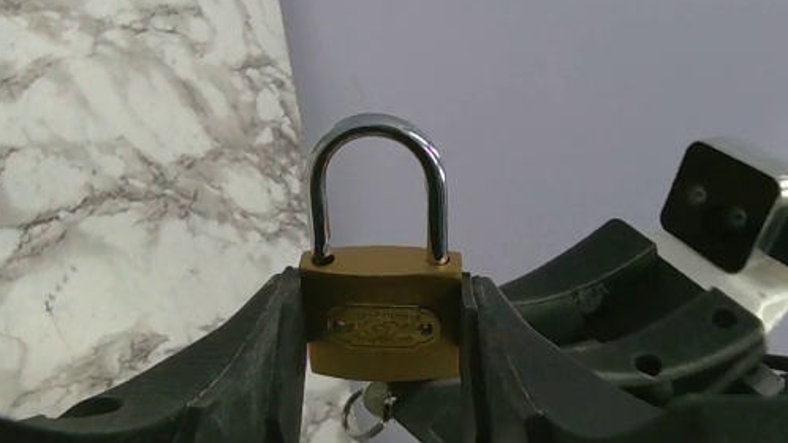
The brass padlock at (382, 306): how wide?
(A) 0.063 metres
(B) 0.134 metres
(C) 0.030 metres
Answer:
C
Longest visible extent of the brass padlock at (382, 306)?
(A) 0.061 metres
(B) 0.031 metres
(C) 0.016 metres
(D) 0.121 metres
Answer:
A
